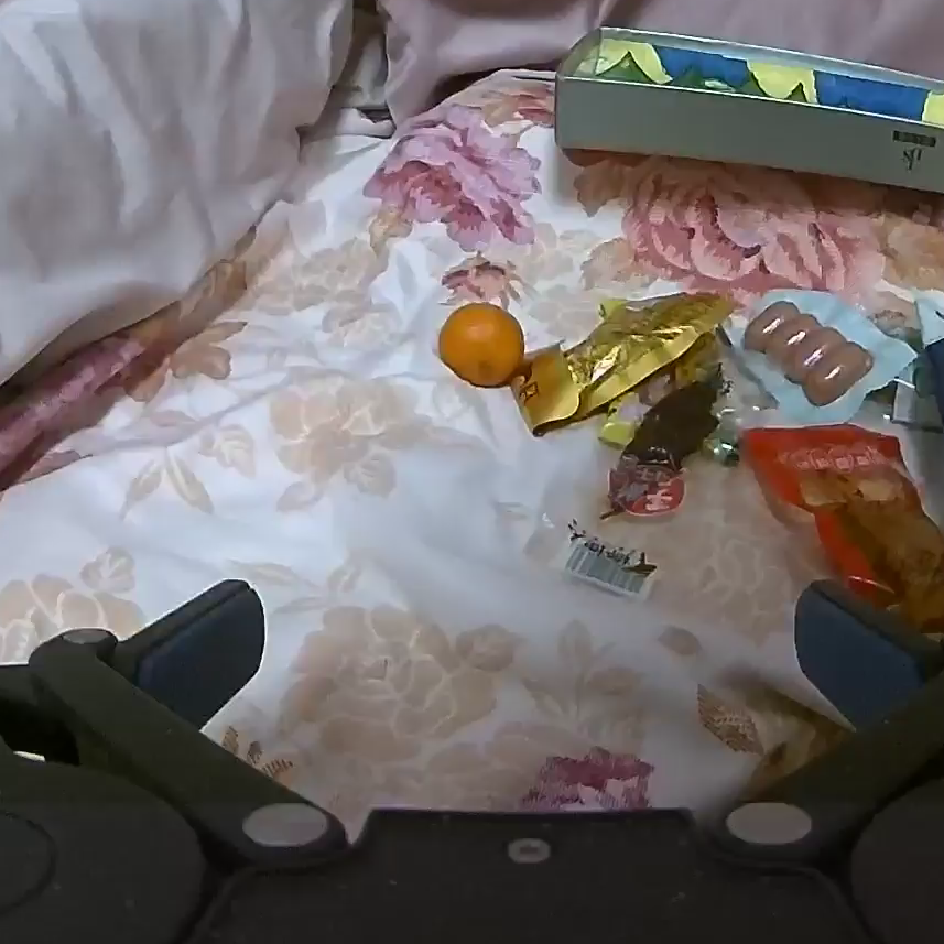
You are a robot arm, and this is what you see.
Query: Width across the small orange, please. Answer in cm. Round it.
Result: Close to 4 centimetres.
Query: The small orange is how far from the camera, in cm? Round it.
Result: It's about 34 centimetres away.
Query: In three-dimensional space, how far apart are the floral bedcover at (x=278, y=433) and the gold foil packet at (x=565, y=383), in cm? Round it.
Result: About 12 centimetres, straight-line.
